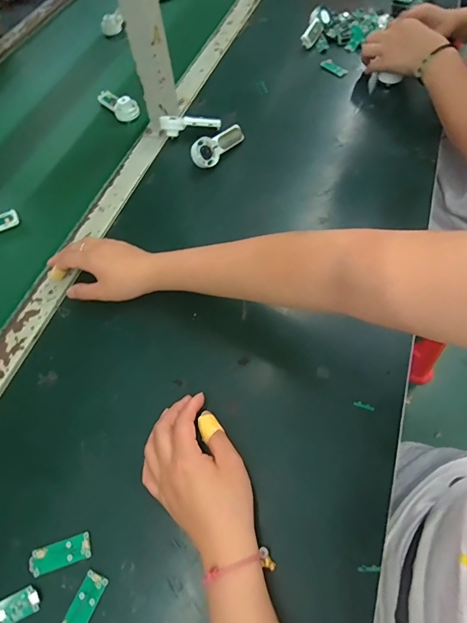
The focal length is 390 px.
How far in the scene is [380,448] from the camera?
36.8cm

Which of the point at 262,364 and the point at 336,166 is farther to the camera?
the point at 336,166

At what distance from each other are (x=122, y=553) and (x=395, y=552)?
265mm

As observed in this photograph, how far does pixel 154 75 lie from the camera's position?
21.88 inches

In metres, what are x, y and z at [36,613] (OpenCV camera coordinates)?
(-0.160, 0.245, 0.311)

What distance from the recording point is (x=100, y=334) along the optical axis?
0.435 m

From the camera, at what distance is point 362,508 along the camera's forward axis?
0.349 metres

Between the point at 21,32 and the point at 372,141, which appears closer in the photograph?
the point at 372,141

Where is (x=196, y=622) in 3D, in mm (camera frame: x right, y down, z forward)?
(-30, 247, 306)

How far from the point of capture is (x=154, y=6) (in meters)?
0.499

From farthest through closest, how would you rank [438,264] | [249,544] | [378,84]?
[378,84] → [249,544] → [438,264]

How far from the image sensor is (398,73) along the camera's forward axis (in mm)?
625

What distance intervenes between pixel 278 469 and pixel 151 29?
0.566 metres

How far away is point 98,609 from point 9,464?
154 mm

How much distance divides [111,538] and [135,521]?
2.4cm

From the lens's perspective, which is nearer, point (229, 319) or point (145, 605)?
point (145, 605)

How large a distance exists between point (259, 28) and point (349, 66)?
0.215 m

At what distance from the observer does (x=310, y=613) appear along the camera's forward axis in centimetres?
30.3

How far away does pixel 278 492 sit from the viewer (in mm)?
358

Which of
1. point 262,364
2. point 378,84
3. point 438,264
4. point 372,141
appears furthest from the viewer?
point 378,84

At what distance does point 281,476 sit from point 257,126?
1.663 ft

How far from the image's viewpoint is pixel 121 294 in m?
0.444

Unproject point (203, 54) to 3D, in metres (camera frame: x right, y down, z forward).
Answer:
(-0.058, -0.495, 0.743)
